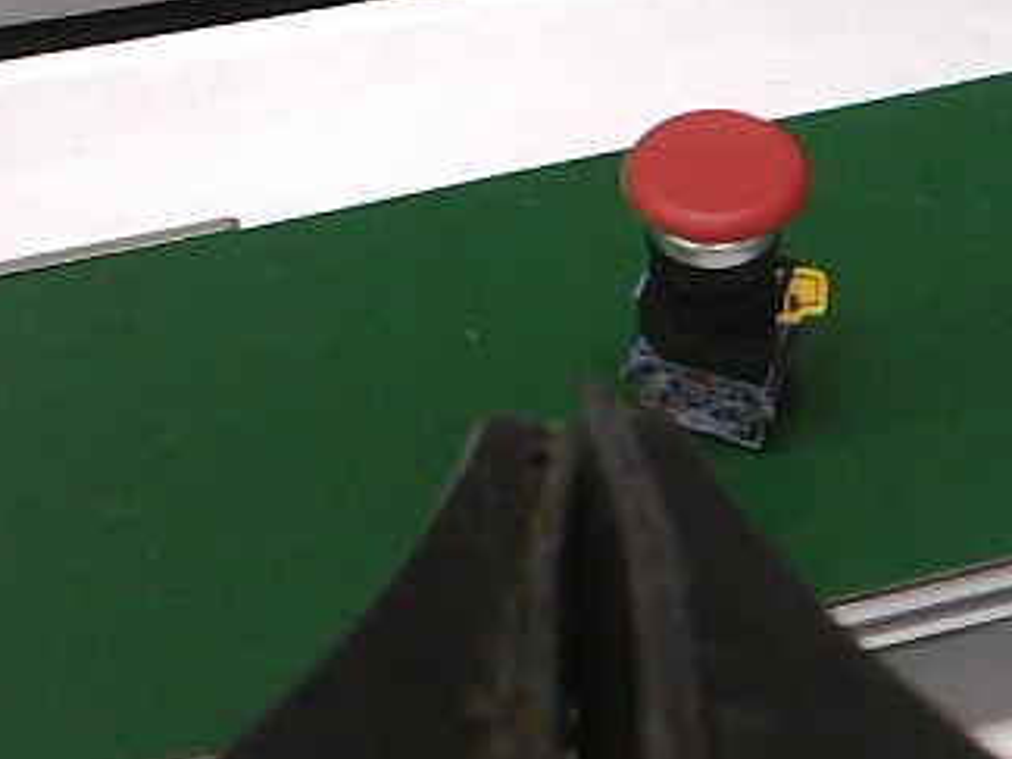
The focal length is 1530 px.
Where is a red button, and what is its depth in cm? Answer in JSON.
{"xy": [713, 173], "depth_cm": 31.6}
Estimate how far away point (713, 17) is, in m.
0.58
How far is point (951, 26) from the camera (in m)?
0.56
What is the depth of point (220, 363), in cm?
38.3
